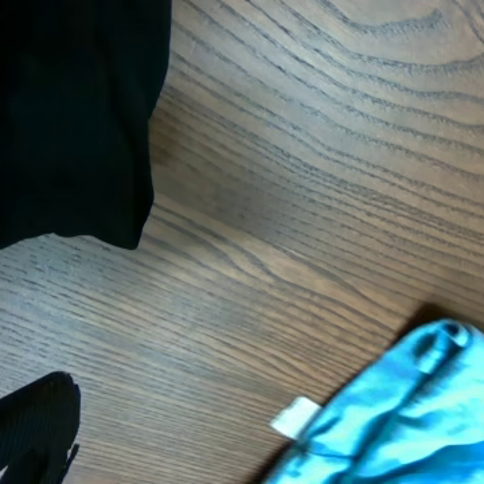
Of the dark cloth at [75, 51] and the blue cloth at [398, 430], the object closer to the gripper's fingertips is the dark cloth.
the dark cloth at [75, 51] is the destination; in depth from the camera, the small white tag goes closer
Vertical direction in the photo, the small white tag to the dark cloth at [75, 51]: up.
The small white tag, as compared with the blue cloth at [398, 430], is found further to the left in the image.
